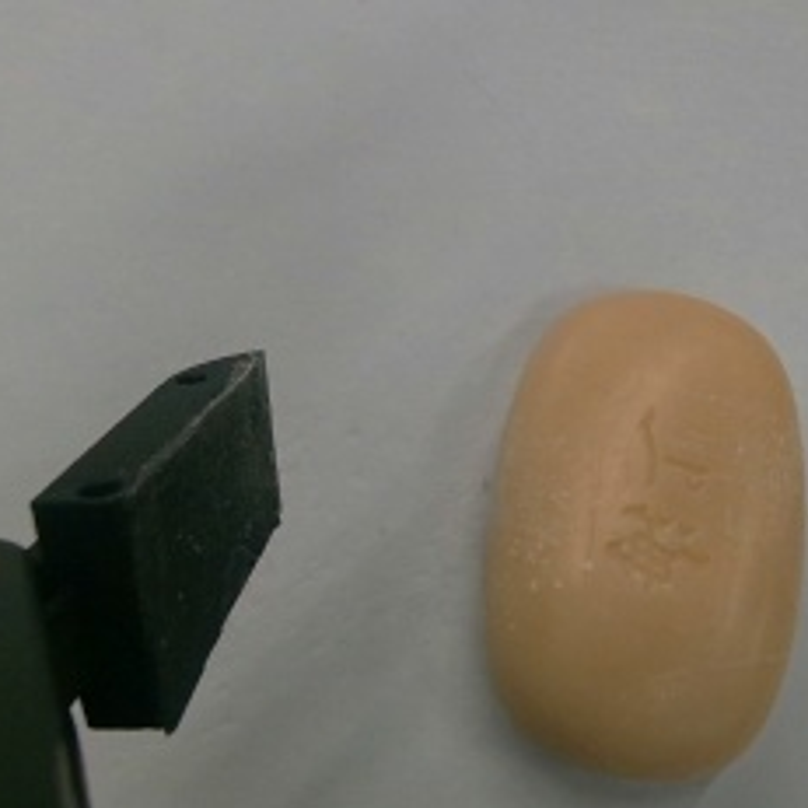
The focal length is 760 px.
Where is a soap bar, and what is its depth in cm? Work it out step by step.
Pixel: (645, 519)
Opposite edges: (619, 775), (673, 296)
Apparent size = √((673 - 619)² + (775 - 296)²) = 482 px
Physical size ≈ 8.9 cm
Depth = focal length · physical size / apparent size = 760 · 8.9 / 482 = 14.0 cm
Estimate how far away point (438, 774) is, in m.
0.142
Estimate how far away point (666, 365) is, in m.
0.144
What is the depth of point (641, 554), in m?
0.131
